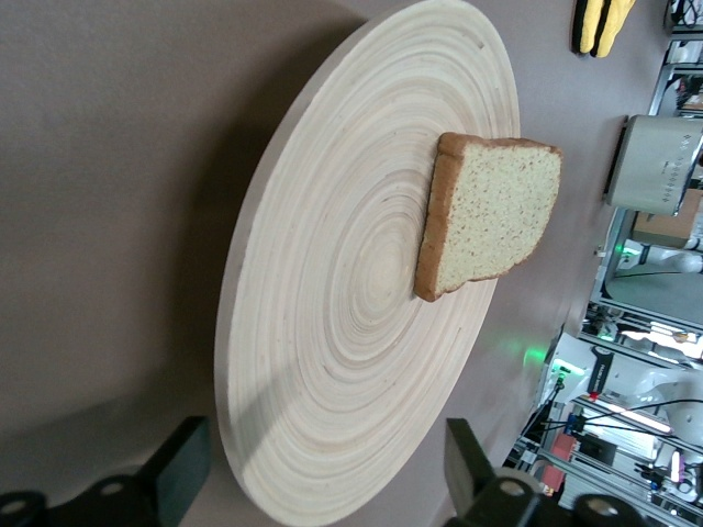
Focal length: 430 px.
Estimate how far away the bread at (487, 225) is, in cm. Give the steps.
Actual size ≈ 10.6 cm
Opposite edges: (477, 280), (503, 138)
Apparent size = √((503 − 477)² + (280 − 138)²) = 144 px
Distance = focal length × actual size ÷ apparent size = 430 × 10.6 ÷ 144 = 31.7 cm
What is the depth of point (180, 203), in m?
0.152
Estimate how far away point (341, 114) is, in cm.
16.8
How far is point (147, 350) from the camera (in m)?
0.156
